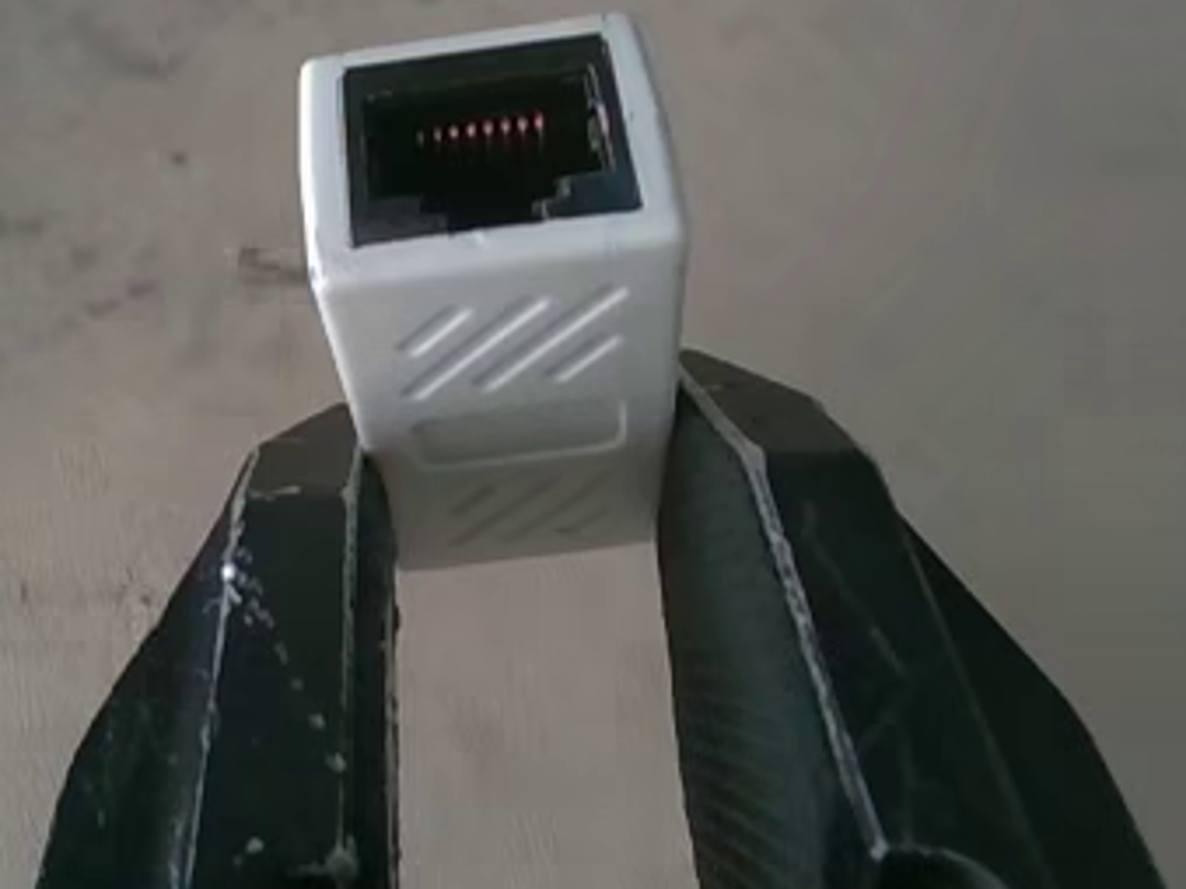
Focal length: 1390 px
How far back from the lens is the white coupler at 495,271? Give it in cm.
7.8 cm
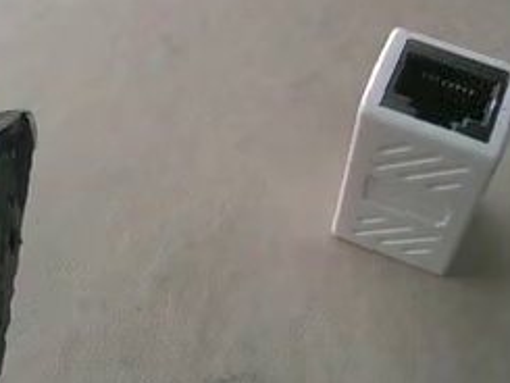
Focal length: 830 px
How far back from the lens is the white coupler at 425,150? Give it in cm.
11.4 cm
